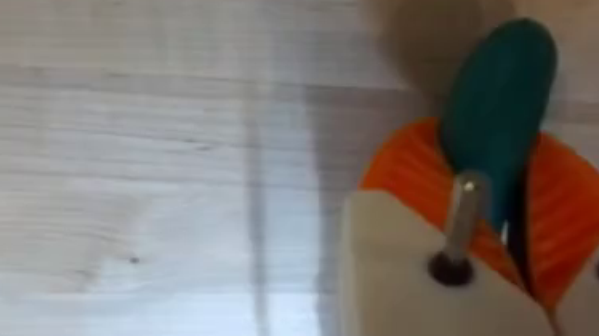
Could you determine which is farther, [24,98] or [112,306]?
[112,306]

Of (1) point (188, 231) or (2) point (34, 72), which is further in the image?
(1) point (188, 231)

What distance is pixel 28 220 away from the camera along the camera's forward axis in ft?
0.69

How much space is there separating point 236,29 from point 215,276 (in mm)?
92

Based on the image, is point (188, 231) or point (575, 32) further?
point (188, 231)

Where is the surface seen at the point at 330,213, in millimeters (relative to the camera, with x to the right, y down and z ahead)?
(11, 16, 211)

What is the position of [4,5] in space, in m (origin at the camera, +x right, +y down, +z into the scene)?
(-0.088, -0.049, 0.177)

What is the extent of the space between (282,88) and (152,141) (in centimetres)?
4.8

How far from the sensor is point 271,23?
183 mm

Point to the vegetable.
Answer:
(498, 103)

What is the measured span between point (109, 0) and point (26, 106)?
4.6 cm

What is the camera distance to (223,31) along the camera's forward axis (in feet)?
0.61

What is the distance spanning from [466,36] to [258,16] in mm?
68

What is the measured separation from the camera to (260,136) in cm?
20.1

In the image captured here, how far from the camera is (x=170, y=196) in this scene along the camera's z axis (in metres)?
0.21

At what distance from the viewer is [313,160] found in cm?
20.5

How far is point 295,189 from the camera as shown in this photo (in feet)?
0.68

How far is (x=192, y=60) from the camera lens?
19.0 centimetres
